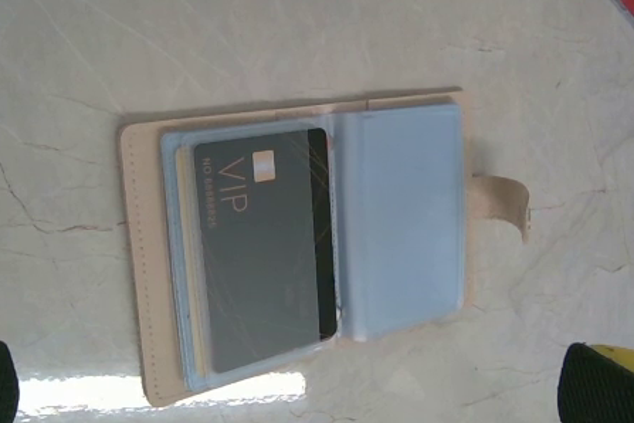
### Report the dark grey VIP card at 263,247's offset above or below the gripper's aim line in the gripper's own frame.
The gripper's vertical error to the dark grey VIP card at 263,247, expressed in its own frame, is 0.047 meters down.

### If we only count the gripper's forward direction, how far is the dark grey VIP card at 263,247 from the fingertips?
The along-axis distance from the fingertips to the dark grey VIP card at 263,247 works out to 0.105 meters.

